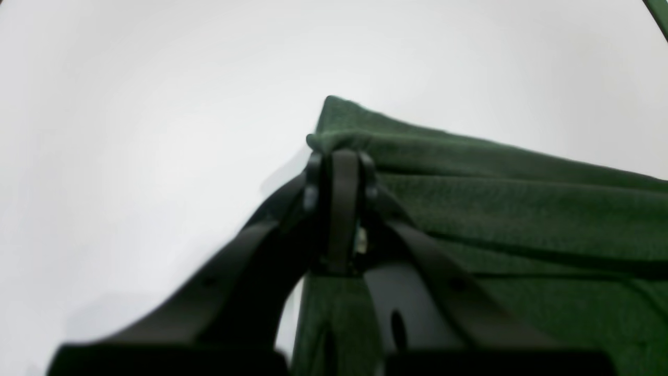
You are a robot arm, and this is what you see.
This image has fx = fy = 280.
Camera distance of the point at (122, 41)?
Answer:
About 15.4cm.
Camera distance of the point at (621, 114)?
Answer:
About 23.0cm.
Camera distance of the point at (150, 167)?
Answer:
About 14.7cm.
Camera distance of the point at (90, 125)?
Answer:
About 14.4cm.
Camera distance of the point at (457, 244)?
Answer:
About 16.5cm.
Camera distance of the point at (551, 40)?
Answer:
About 22.6cm.
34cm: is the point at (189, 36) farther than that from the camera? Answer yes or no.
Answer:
No.
